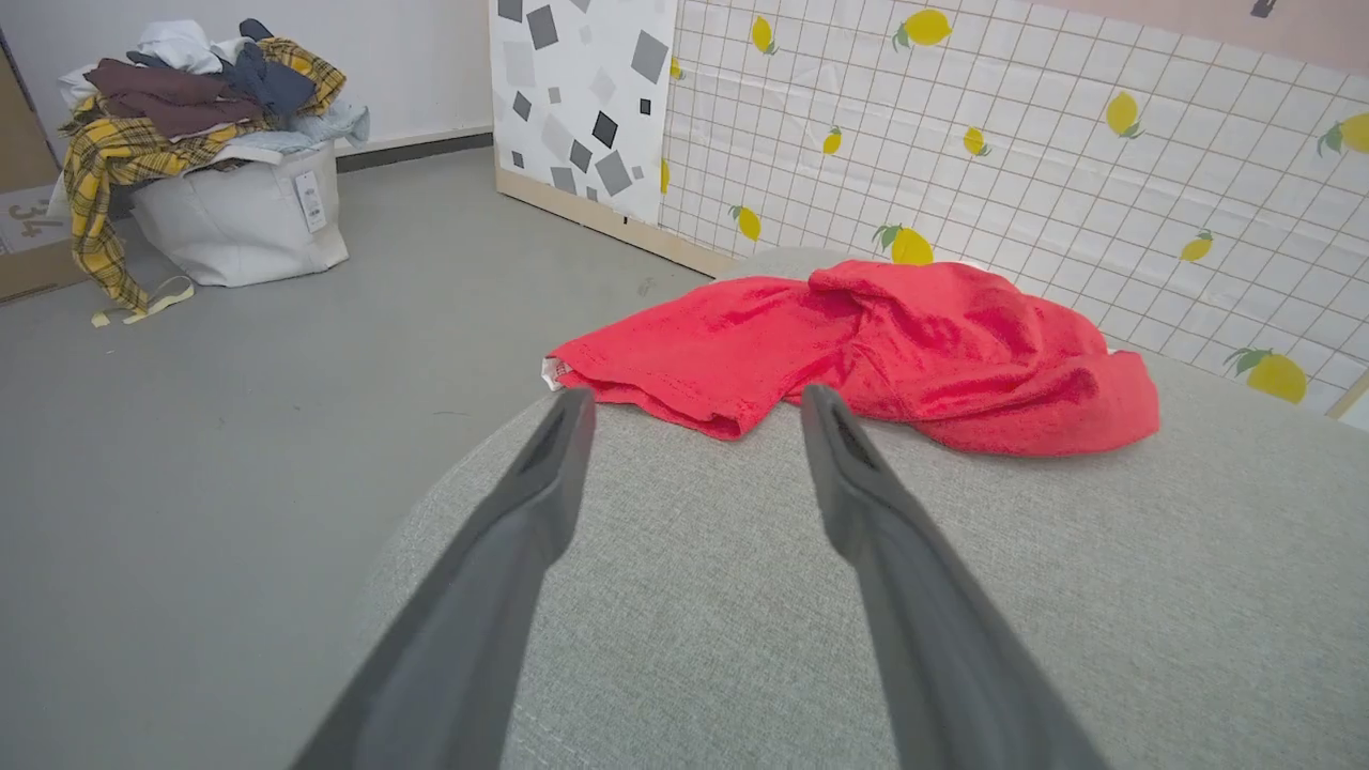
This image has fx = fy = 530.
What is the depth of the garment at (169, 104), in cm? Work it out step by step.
True span ≈ 9.9 cm
Edge pixels: (163, 135), (178, 69)
Span in the image = √((178 - 163)² + (135 - 69)²) = 68 px
Distance = focal length × true span / span in the image = 530 × 9.9 / 68 = 77.2 cm
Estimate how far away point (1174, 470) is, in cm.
29.6
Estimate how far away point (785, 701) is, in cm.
18.1
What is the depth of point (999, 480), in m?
0.274
